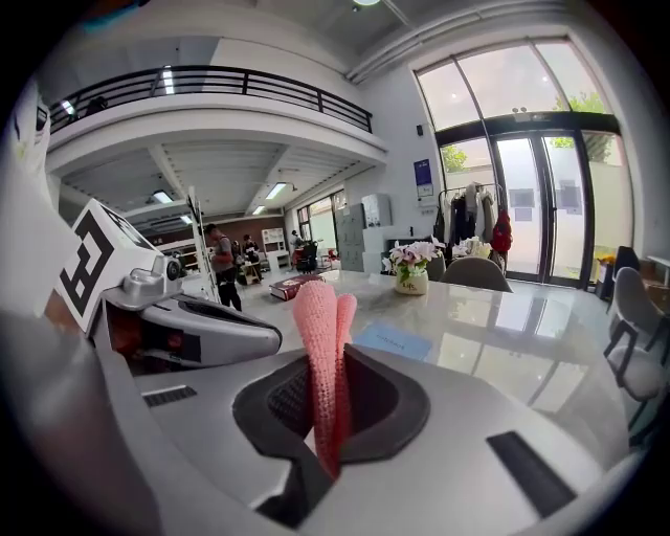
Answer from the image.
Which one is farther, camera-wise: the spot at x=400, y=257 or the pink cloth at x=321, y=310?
spot at x=400, y=257
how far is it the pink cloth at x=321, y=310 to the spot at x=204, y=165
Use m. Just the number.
3.74
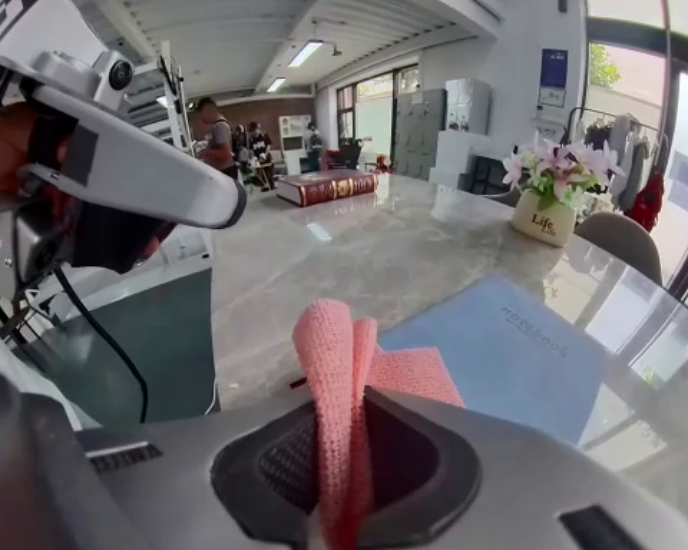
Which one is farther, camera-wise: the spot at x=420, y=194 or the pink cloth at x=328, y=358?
spot at x=420, y=194
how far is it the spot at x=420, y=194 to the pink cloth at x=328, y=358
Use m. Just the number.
0.56
